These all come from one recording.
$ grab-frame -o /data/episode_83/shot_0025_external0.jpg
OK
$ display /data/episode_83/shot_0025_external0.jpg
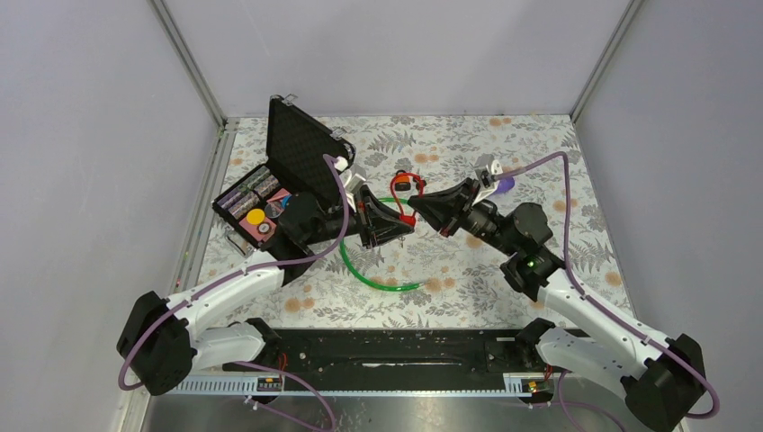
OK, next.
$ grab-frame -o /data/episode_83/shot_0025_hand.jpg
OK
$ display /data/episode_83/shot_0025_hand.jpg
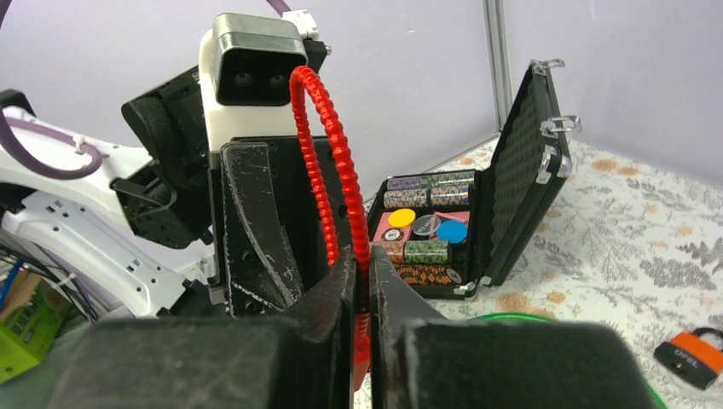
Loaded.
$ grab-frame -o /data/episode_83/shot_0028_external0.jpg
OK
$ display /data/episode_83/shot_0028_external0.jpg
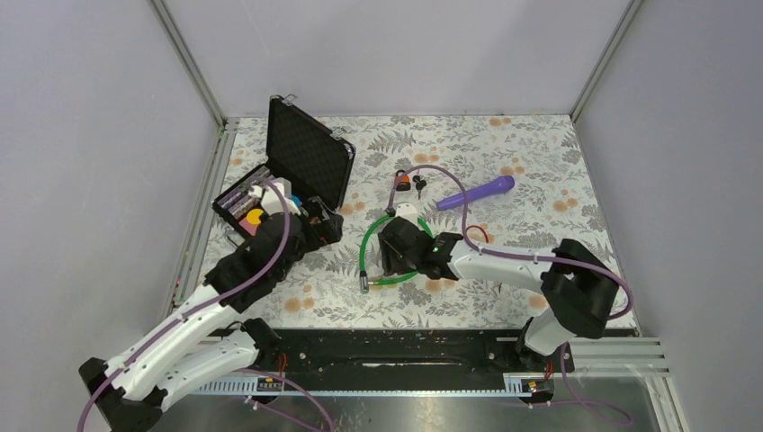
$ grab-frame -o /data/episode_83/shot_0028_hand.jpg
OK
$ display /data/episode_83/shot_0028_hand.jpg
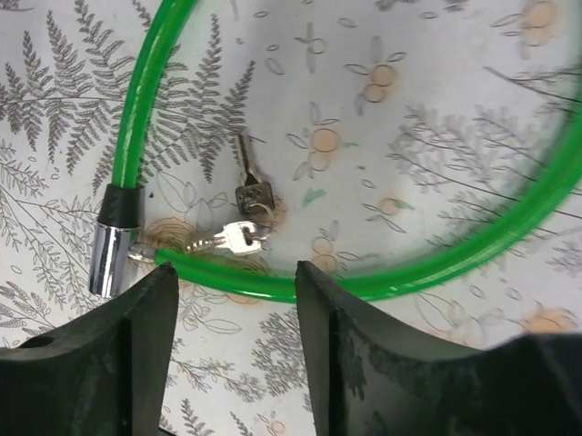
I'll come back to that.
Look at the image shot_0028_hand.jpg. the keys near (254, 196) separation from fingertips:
6 cm
